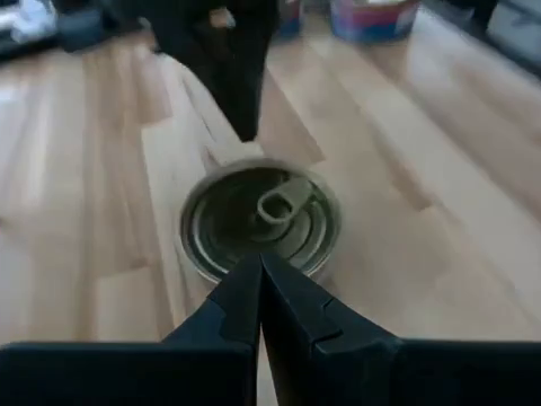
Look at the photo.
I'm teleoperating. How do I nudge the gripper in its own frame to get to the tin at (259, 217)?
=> 0.007 metres to the right / 0.022 metres down / 0.097 metres forward
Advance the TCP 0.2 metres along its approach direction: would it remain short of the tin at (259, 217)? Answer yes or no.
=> No
